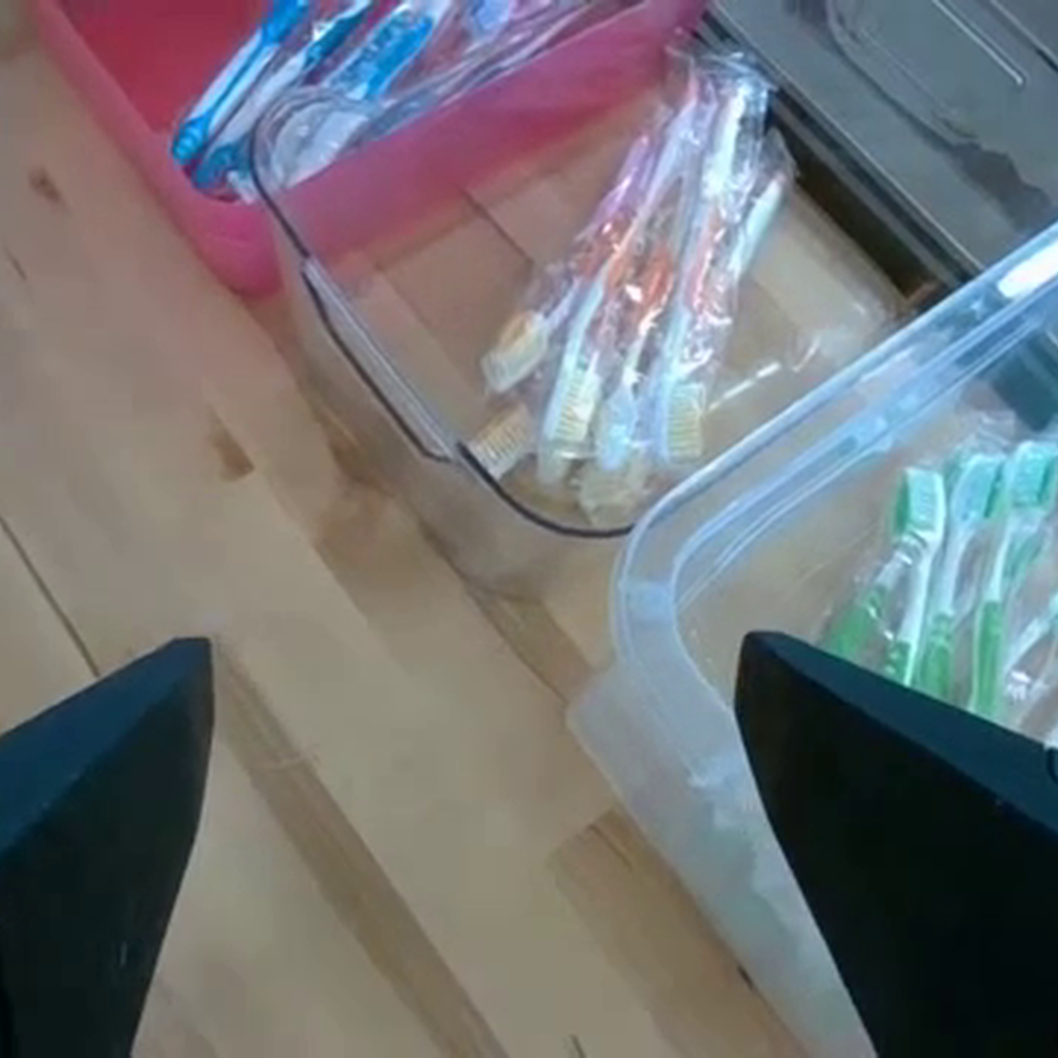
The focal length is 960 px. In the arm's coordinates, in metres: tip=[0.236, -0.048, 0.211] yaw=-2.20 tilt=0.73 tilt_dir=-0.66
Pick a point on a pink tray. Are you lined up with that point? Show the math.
Pink tray: pixel (136, 48)
Where the gripper would land if it went straight down: (424, 819)
Offset right in the picture ≈ -0.127 m
Offset up in the picture ≈ 0.323 m
Picture right, in the arm's axes = (cos(yaw), sin(yaw)) = (cos(-2.20), sin(-2.20)) = (-0.589, -0.808)
Picture up, in the arm's axes = (-sin(yaw), cos(yaw)) = (0.808, -0.589)
Move = offset right × picture right + offset up × picture up = -0.127 × (-0.589, -0.808) + 0.323 × (0.808, -0.589) = (0.336, -0.088) m
New position = tip + move = (0.236, -0.048) + (0.336, -0.088) = (0.572, -0.136) m
Length of the move = √(0.336² + (-0.088)²) = 0.347 m
Lined up (within 0.02 m)? 0.347 ≥ 0.02, so no
